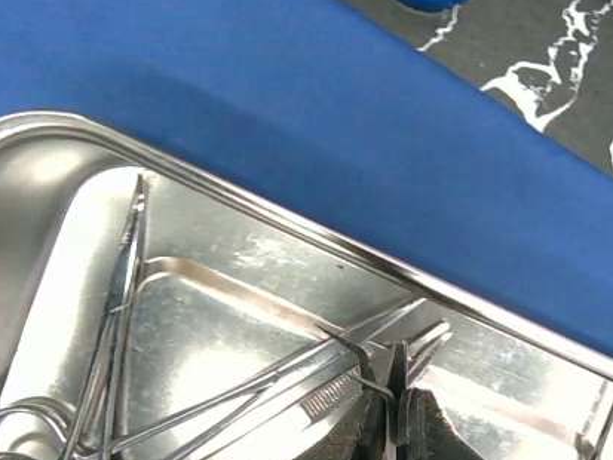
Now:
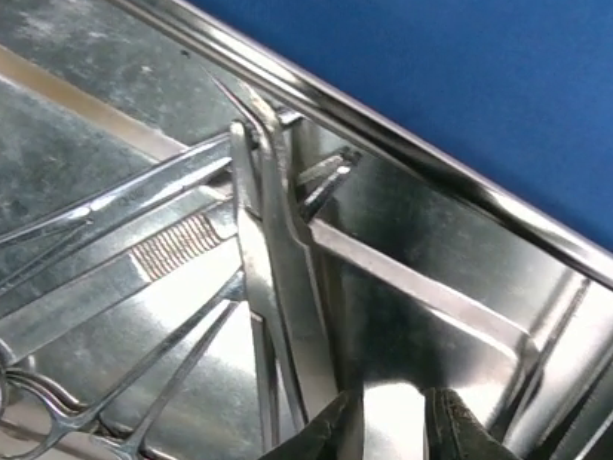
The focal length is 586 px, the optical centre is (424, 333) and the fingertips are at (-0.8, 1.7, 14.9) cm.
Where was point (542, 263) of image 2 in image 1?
[587, 380]
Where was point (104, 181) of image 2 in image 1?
[283, 357]
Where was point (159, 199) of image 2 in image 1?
[321, 365]
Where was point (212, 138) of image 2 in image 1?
[359, 321]
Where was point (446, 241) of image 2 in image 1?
[520, 374]
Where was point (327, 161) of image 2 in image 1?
[435, 327]
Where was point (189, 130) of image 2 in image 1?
[341, 315]
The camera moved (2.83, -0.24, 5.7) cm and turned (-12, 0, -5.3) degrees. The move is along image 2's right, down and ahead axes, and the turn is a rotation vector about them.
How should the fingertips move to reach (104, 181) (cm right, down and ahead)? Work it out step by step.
In image 1: (283, 357)
Lens distortion: small
Corrected for the turn = (283, 357) rotated by (12, 0, 5.3) degrees = (285, 220)
Parallax in x = 285 - 104 = 181 px
Pixels from centre = 285 - 424 = -139 px
Depth = (focal length * move right - pixels from centre * move ahead) / parallax = (586 * 2.83 - (-139) * 5.7) / 181 = (1658.38 - (-792.3)) / 181 = 2450.68 / 181 = 13.5 cm
Right of the camera = (x - centre x) * depth / focal length = (104 - 424) * 13.5 / 586 = -7.4 cm
Down from the camera = (y - centre y) * depth / focal length = (181 - 333) * 13.5 / 586 = -3.5 cm
Offset = (right, down, depth) - fingertips = (-7.4, -3.5, 13.5) - (-0.8, 1.7, 14.9) = (-6.6, -5.2, -1.4) cm
Between the fingers? no
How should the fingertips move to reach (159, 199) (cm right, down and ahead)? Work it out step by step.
In image 1: (321, 365)
Lens distortion: small
Corrected for the turn = (321, 365) rotated by (12, 0, 5.3) degrees = (323, 232)
Parallax in x = 323 - 159 = 164 px
Pixels from centre = 323 - 424 = -101 px
Depth = (focal length * move right - pixels from centre * move ahead) / parallax = (586 * 2.83 - (-101) * 5.7) / 164 = (1658.38 - (-575.7)) / 164 = 2234.08 / 164 = 13.6 cm
Right of the camera = (x - centre x) * depth / focal length = (159 - 424) * 13.6 / 586 = -6.2 cm
Down from the camera = (y - centre y) * depth / focal length = (199 - 333) * 13.6 / 586 = -3.1 cm
Offset = (right, down, depth) - fingertips = (-6.2, -3.1, 13.6) - (-0.8, 1.7, 14.9) = (-5.4, -4.8, -1.3) cm
Between the fingers? no
